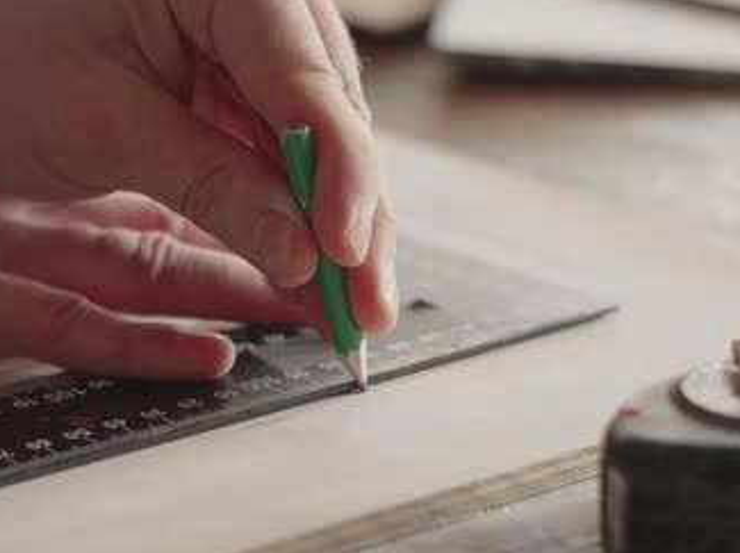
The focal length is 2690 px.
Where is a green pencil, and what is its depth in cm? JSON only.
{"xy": [326, 265], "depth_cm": 68.7}
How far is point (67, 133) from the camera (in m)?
0.724
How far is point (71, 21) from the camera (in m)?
0.721
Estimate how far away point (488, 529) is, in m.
0.635
